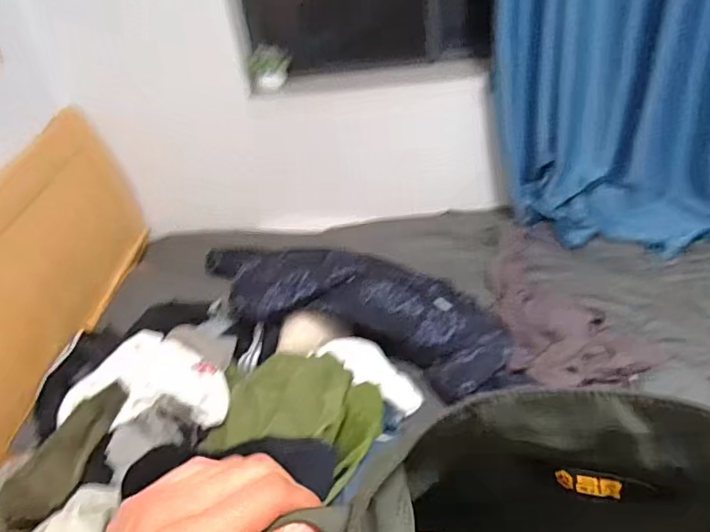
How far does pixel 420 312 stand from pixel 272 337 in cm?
38.1

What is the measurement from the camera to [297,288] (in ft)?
4.38

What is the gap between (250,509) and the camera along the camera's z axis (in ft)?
0.77

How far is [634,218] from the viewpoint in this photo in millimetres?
1863

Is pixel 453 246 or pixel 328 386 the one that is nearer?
pixel 328 386

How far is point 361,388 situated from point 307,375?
12.3 centimetres

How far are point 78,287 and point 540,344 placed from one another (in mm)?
1277

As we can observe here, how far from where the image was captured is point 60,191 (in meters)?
1.51

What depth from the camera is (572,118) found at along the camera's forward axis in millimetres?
1623

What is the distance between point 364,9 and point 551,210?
0.96 m

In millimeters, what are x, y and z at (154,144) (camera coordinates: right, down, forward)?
(-742, -448, 1993)

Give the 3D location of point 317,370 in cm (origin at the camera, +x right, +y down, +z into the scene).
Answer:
(-8.0, 22.9, 117.0)

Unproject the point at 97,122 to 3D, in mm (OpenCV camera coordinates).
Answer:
(-862, -479, 1806)

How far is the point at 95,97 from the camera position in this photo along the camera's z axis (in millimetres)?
1781

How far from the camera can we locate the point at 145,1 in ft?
6.06

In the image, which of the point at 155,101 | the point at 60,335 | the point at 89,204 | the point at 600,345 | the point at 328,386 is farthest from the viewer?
the point at 155,101

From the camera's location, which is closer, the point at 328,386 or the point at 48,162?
the point at 328,386

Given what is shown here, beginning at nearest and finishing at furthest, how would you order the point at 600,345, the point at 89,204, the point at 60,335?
the point at 600,345 → the point at 60,335 → the point at 89,204

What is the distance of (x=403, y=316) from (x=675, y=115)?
43.39 inches

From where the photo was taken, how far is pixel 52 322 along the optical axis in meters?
1.43

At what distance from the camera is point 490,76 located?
1672mm

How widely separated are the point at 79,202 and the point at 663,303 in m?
1.69

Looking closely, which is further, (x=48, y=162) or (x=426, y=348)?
(x=48, y=162)
